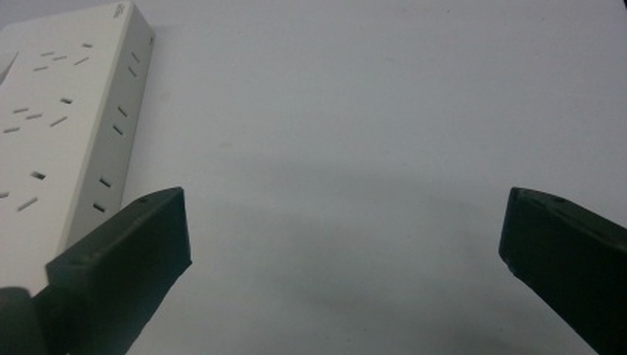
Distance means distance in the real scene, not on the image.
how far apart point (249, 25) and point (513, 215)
19.6 cm
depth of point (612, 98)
14.9 cm
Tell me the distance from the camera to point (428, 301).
11.5 cm
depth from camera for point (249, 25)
21.4 cm
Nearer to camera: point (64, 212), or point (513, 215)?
Point (513, 215)
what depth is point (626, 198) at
12.5 cm
